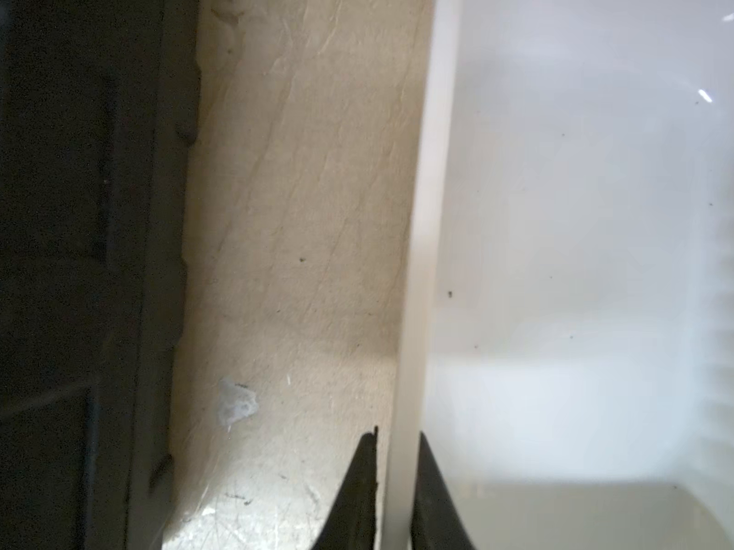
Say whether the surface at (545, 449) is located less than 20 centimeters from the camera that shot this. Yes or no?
yes

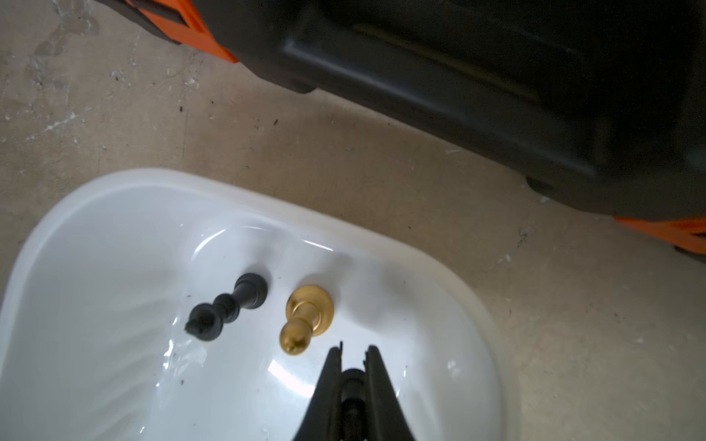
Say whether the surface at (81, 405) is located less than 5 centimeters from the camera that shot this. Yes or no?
no

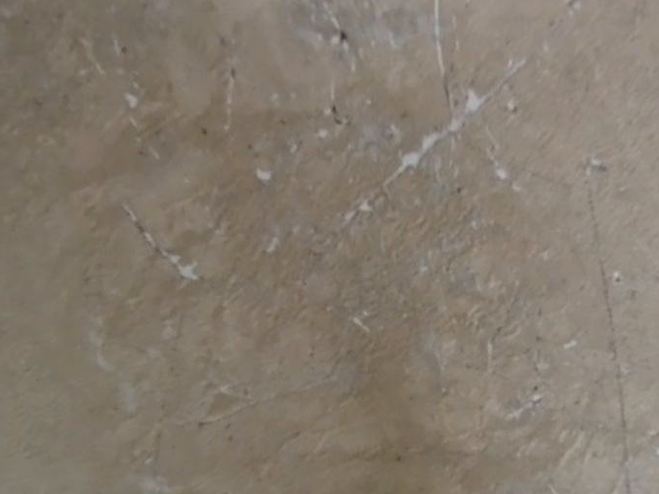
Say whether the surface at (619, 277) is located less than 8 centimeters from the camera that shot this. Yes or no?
no

